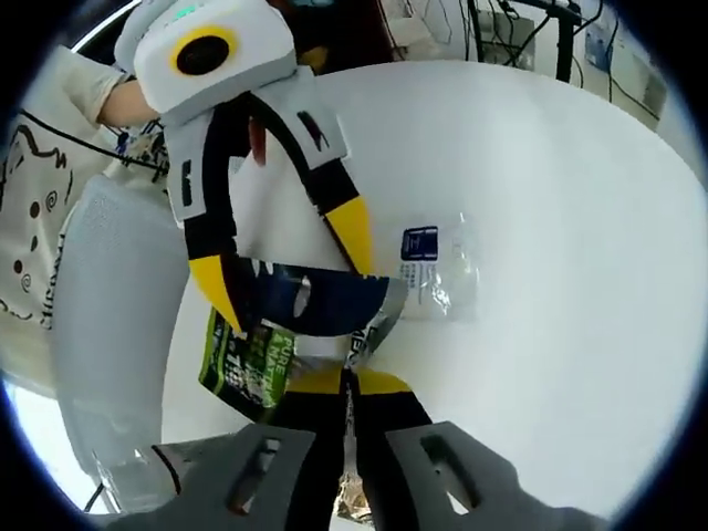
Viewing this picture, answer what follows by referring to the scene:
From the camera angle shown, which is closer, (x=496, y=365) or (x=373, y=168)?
(x=496, y=365)

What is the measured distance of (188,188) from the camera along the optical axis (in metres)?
0.101

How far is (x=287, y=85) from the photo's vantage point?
94 millimetres

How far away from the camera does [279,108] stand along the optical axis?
9.8cm

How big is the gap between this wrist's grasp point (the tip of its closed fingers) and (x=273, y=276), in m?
0.075

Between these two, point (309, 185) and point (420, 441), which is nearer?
point (420, 441)

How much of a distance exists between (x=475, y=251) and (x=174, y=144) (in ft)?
0.602

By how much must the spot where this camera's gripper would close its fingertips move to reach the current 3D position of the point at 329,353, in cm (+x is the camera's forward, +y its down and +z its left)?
(0.2, -0.4, 2.4)

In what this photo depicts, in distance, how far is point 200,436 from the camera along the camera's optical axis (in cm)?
14.0

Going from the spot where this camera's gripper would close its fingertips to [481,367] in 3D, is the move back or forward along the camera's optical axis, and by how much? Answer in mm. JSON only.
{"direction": "back", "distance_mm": 29}

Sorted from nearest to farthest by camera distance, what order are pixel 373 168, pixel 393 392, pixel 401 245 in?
pixel 393 392 < pixel 401 245 < pixel 373 168

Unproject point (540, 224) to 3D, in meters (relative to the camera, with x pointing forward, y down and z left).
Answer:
(0.108, -0.026, -0.118)

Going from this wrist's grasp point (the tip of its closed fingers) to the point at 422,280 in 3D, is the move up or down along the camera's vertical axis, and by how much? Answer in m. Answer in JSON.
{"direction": "up", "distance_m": 0.047}

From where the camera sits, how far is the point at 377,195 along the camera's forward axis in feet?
0.509

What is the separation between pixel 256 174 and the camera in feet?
0.725

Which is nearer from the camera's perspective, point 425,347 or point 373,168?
point 425,347

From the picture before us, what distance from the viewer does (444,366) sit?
10.6 centimetres

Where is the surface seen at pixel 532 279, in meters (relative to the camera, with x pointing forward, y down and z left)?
(0.102, 0.007, -0.102)

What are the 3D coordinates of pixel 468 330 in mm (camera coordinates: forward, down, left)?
(108, 34, -61)

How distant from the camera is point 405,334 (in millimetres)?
119

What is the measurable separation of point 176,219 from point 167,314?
0.194m

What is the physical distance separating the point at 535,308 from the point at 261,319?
159 millimetres

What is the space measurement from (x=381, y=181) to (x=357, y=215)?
0.190 feet

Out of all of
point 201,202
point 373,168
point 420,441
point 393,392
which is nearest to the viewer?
point 420,441

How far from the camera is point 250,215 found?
0.199 meters

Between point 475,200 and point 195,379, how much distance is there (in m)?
0.267

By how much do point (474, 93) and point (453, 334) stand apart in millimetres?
223
